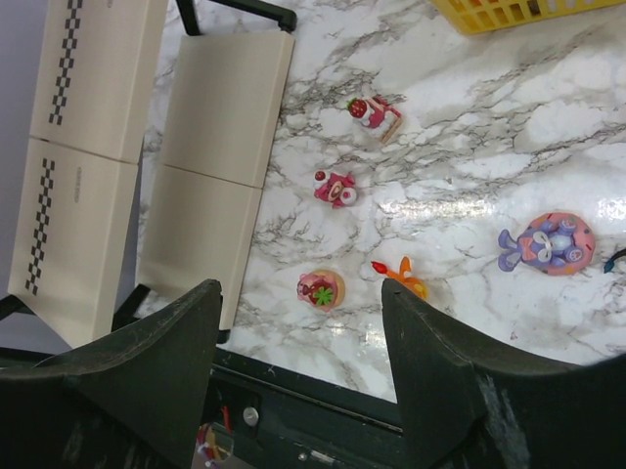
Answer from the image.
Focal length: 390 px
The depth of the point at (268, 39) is 567 millimetres.
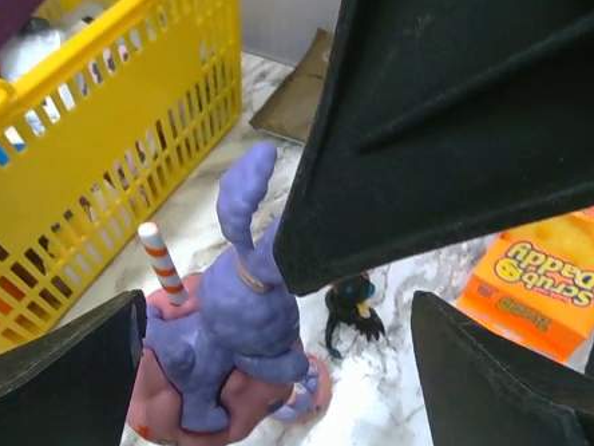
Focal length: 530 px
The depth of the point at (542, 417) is 68 millimetres.
